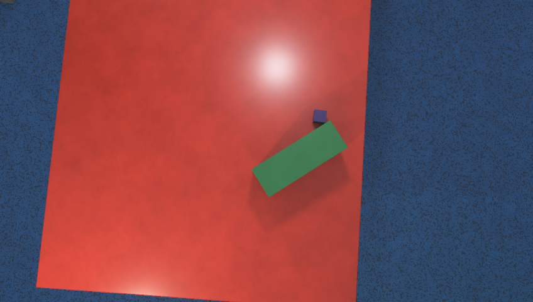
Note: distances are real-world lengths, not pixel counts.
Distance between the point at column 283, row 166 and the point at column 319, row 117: 15 cm
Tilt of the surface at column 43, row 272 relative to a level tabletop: 0°
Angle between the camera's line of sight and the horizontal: 85°
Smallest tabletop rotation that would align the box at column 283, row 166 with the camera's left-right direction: 32°
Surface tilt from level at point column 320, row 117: 1°
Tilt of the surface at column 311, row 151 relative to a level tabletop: 0°
